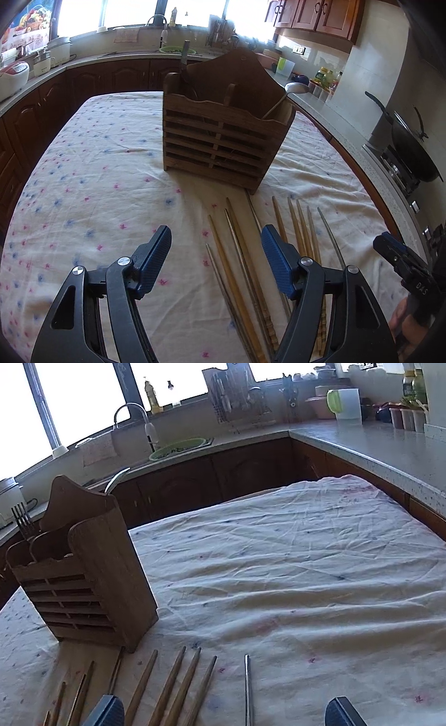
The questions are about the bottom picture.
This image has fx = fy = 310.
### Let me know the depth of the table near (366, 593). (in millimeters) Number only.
272

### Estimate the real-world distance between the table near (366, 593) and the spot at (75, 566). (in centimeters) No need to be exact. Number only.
27

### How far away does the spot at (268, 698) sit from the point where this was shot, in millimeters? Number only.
198

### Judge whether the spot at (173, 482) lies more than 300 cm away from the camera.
No

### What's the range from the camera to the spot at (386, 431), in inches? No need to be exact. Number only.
34

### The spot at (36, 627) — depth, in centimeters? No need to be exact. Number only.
40

